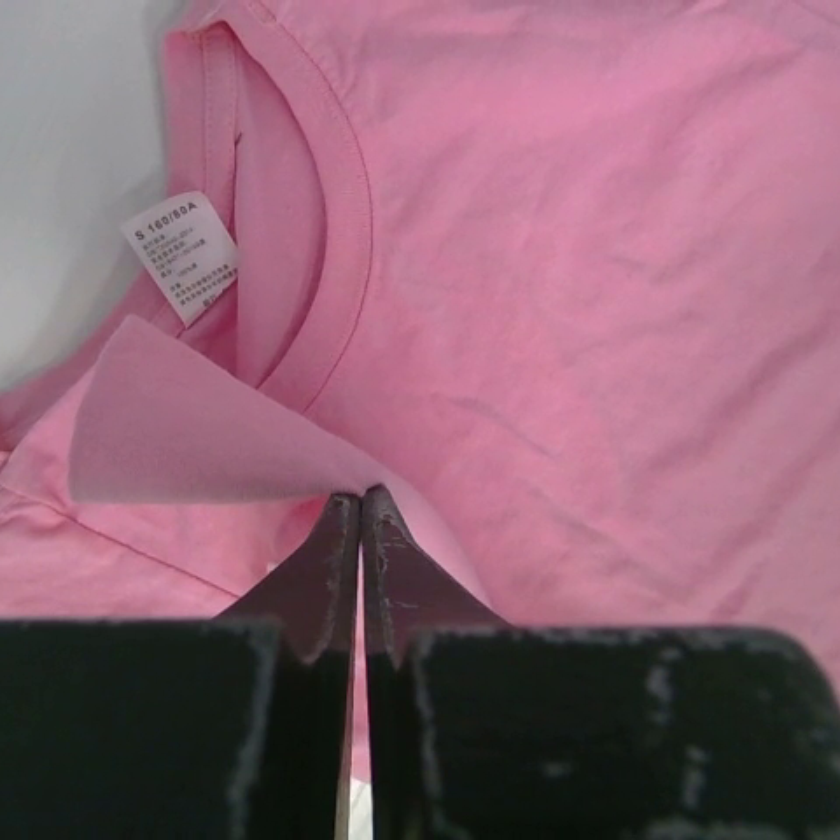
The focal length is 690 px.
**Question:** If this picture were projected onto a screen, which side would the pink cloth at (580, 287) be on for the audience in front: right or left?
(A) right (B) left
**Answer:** A

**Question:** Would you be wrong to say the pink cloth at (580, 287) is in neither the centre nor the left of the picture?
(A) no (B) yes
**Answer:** A

